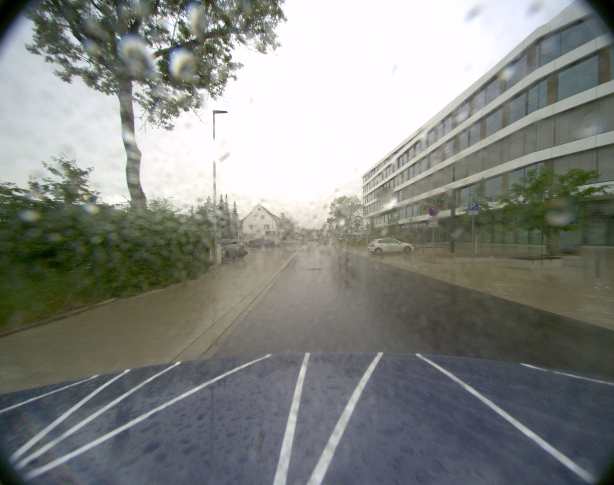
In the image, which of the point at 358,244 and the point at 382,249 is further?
the point at 358,244

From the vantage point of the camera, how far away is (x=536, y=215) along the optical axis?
1294cm

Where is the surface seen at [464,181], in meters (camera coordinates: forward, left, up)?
(32.35, -23.44, 9.48)

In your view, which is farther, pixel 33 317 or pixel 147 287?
pixel 147 287

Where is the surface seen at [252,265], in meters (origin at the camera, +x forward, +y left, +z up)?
(14.38, 3.70, -1.38)

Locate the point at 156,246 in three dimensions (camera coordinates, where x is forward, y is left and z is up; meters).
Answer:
(6.82, 4.79, -0.04)

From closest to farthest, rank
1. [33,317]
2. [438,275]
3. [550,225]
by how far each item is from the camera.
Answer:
[33,317] < [438,275] < [550,225]

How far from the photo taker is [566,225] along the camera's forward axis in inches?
513

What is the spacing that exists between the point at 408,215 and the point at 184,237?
54.5 m

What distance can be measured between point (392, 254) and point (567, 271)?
11.2m

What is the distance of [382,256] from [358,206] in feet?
145

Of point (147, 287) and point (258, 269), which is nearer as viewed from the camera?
point (147, 287)

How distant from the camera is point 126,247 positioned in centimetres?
577

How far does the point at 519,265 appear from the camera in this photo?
30.5 ft

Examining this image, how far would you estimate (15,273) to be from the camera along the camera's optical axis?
18.1 ft

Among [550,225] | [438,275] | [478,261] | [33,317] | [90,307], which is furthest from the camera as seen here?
[550,225]

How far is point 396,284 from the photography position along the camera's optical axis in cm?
777

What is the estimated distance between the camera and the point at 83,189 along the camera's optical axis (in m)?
6.33

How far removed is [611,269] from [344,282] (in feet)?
39.5

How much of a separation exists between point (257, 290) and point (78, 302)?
426 cm

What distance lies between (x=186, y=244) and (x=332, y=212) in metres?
54.2

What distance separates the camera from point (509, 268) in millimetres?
9650

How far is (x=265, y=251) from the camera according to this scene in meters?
29.6
